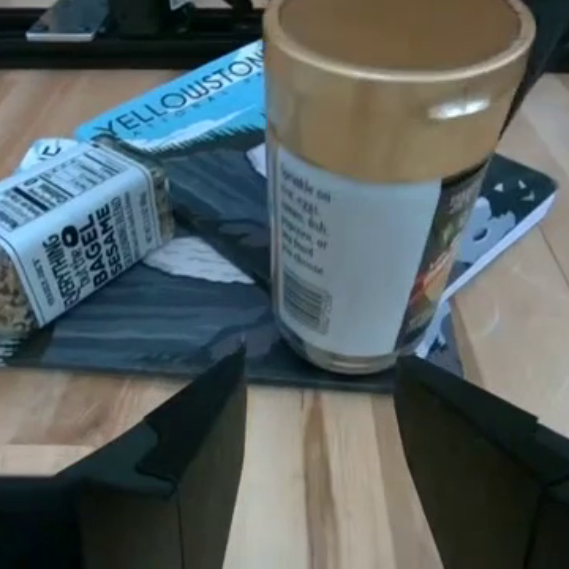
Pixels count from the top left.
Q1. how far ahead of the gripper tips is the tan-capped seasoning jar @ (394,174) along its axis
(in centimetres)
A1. Roughly 2.5 centimetres ahead of the tips.

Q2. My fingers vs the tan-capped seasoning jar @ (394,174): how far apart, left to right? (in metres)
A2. It's 0.021 metres to the right.

